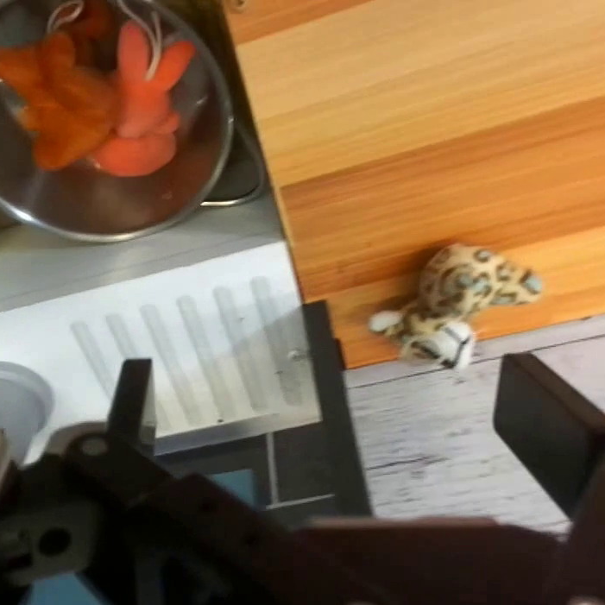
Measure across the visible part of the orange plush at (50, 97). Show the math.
Real size: about 4.4 cm
Edges: (19, 113), (99, 72)
Apparent size = sqrt((99 - 19)^2 + (113 - 72)^2) = 90 px
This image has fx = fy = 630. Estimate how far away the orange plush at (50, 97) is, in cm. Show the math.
Depth = focal length * real size / apparent size = 630 * 4.4 / 90 = 30.8 cm
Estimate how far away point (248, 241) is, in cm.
29.5
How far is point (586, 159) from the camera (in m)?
0.255
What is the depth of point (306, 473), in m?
0.304
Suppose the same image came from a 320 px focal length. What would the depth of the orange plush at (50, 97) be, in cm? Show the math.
Depth = focal length * real size / apparent size = 320 * 4.4 / 90 = 15.6 cm
